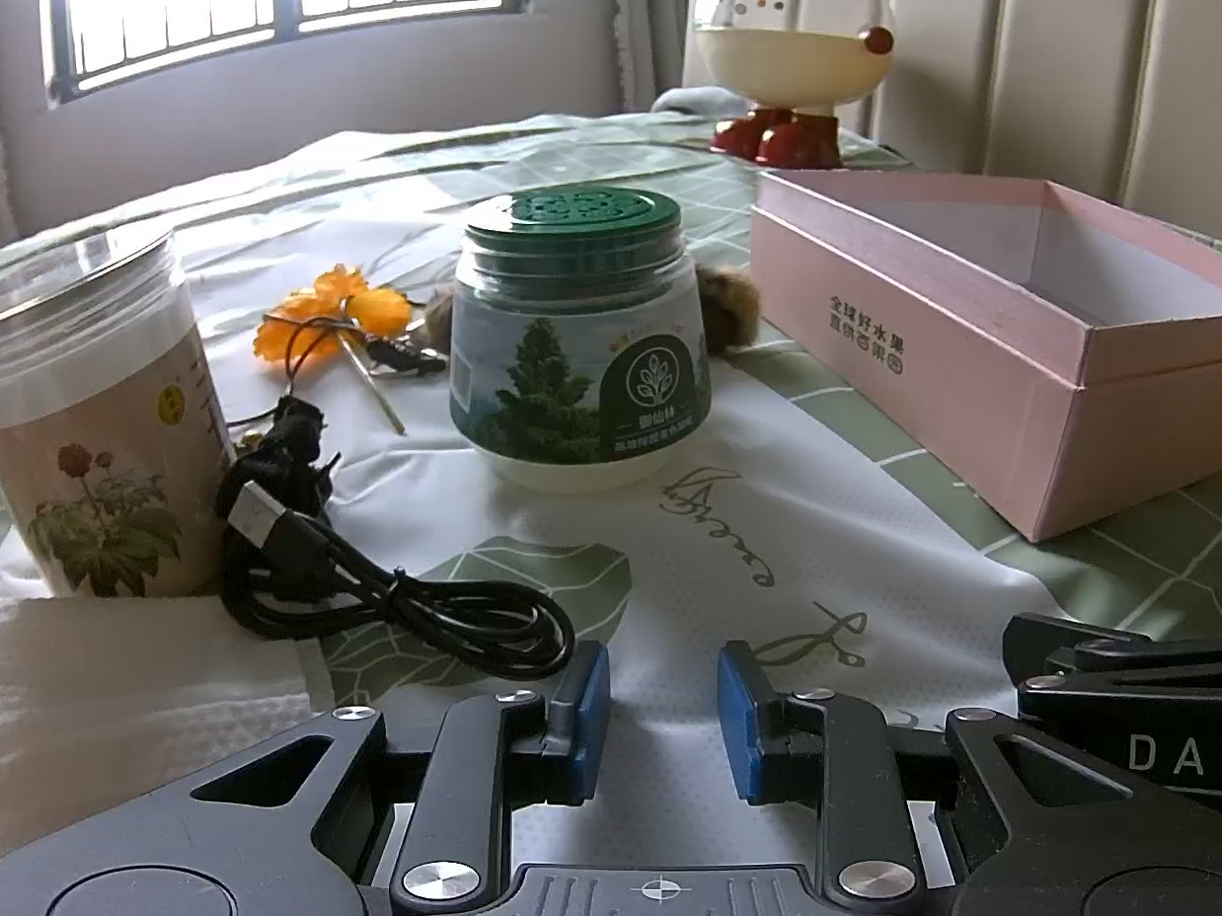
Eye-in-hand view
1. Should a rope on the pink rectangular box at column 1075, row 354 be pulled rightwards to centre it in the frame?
No
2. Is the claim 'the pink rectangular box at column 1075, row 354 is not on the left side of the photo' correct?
Yes
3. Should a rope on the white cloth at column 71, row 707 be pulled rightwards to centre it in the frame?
Yes
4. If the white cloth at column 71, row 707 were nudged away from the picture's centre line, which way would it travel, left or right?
Left
